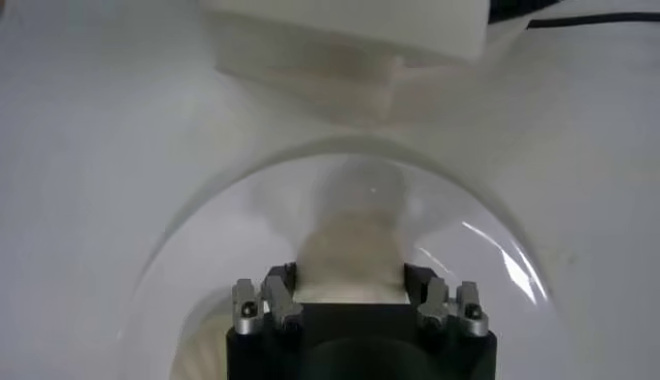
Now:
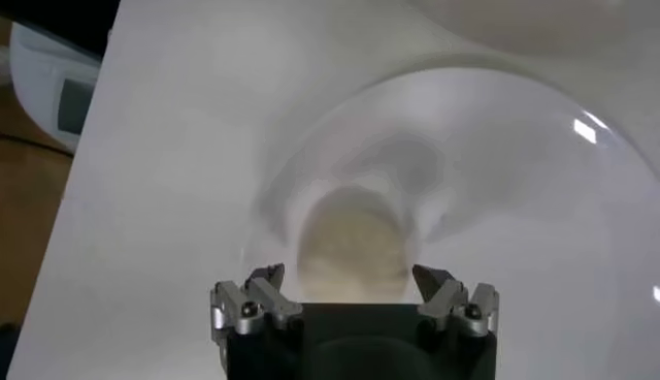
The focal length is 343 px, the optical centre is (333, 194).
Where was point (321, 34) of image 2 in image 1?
[182, 137]
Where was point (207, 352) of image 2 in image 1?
out of view
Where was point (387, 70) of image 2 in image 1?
[251, 162]
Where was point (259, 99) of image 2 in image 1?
[125, 210]
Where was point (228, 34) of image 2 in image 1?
[87, 150]
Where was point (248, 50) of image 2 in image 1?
[109, 162]
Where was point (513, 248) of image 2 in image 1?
hidden
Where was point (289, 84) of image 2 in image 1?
[155, 190]
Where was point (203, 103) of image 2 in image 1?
[66, 224]
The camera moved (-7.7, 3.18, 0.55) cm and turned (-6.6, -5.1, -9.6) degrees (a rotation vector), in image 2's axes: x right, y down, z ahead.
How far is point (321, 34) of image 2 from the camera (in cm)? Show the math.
Same point in image 1: (182, 137)
Lens distortion: small
Corrected for the turn = (182, 137) rotated by (6.6, 5.1, 9.6) degrees = (228, 76)
Disparity in x = 228 − 321 = -93 px
Pixels from centre = 228 − 333 = -105 px
Depth = (focal length × move right − pixels from centre × move ahead) ÷ disparity = (343 × (-7.7) − (-105) × 0.55) ÷ (-93) = (-2641.1 − (-57.75)) ÷ (-93) = -2583.35 ÷ (-93) = 27.8 cm
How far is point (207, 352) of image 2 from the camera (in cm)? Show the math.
Same point in image 1: out of view, so can't triangulate
Estimated depth ≈ 26.4 cm
